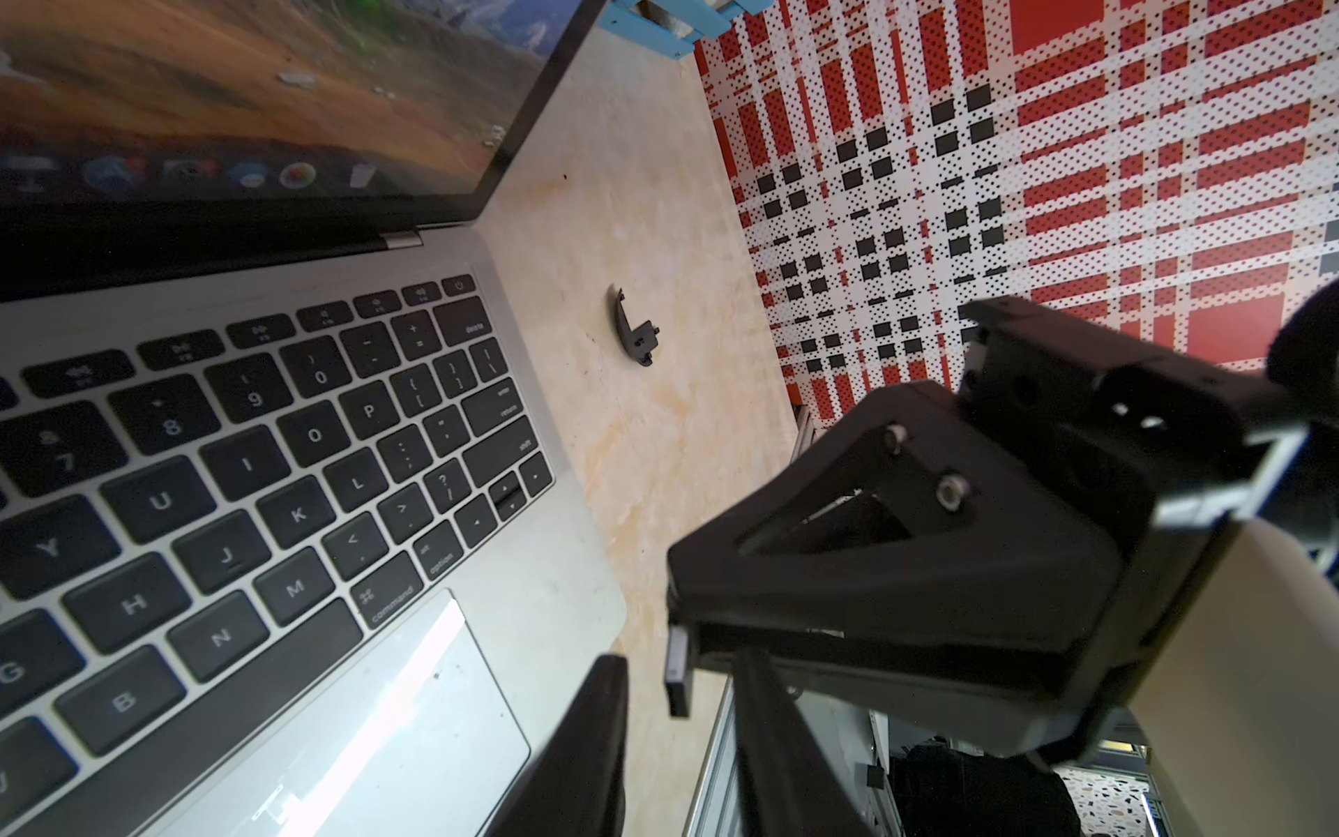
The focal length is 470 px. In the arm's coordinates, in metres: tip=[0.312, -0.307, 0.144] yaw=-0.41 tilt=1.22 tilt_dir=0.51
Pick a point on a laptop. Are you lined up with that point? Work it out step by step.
Laptop: pixel (314, 608)
Where the gripper would land, going straight down: (353, 651)
Offset right in the image ≈ -0.015 m
Offset up in the image ≈ 0.013 m
Image right, in the arm's axes = (cos(yaw), sin(yaw)) = (cos(-0.41), sin(-0.41)) = (0.917, -0.399)
Image up, in the arm's axes = (-sin(yaw), cos(yaw)) = (0.399, 0.917)
Move = offset right × image right + offset up × image up = -0.015 × (0.917, -0.399) + 0.013 × (0.399, 0.917) = (-0.009, 0.018) m
New position = tip + move = (0.312, -0.307) + (-0.009, 0.018) = (0.303, -0.289) m
Distance to move = √((-0.009)² + 0.018²) = 0.02012 m
Lined up (within 0.02 m)? 0.02012 ≥ 0.02, so no
